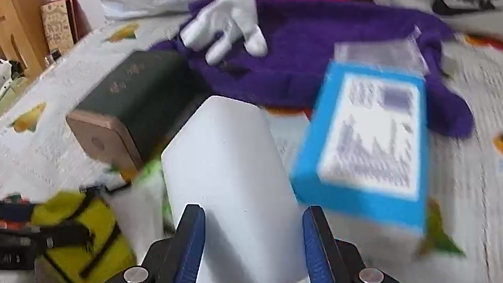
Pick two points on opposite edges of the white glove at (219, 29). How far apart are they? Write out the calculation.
Actual size ~ 10.6 cm
Edges: (181, 39), (257, 20)
Size in the image = sqrt((257 - 181)**2 + (39 - 20)**2) = 78 px
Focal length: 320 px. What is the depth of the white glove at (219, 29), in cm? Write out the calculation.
Distance = focal length * actual size / size in the image = 320 * 10.6 / 78 = 43.5 cm
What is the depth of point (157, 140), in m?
0.312
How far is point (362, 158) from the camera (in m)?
0.201
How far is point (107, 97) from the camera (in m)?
0.286
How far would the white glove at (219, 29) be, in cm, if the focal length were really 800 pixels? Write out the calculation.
Distance = focal length * actual size / size in the image = 800 * 10.6 / 78 = 108.7 cm
